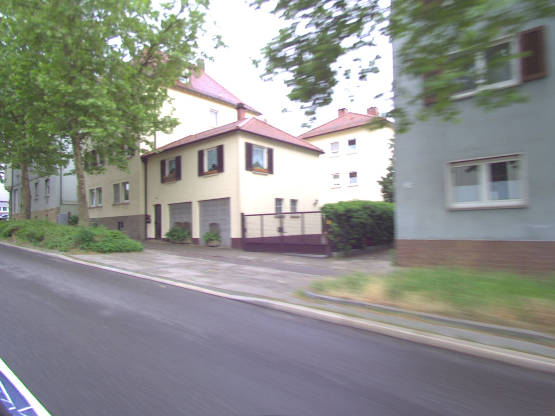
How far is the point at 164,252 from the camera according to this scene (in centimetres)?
1503

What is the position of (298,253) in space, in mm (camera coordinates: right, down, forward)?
(872, 1801, 14185)

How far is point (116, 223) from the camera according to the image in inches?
940

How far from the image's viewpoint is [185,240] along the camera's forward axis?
18820mm

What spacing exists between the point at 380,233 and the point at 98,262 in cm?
1151

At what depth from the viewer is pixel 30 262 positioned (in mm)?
10769

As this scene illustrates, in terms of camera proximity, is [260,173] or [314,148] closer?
[260,173]

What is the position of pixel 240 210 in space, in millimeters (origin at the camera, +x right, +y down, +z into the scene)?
(-1751, 93, 16411)

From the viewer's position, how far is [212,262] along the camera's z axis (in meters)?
11.6

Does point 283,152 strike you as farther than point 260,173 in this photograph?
Yes

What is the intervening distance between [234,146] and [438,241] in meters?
10.1

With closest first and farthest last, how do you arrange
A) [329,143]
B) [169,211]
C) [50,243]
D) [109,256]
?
[109,256] → [50,243] → [169,211] → [329,143]

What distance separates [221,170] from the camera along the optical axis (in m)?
17.3

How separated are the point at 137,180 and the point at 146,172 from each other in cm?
77

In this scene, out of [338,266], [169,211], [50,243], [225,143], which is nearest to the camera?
[338,266]

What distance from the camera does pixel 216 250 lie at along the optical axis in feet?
54.4

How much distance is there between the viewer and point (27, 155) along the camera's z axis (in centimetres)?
2043

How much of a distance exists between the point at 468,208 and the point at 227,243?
10785 millimetres

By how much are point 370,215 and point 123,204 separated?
16.9 metres

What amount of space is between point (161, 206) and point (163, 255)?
7974 mm

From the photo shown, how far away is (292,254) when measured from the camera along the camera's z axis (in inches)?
585

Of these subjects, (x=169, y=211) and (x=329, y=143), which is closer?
(x=169, y=211)

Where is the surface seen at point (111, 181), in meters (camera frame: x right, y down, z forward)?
(-11.81, -1.83, 24.45)
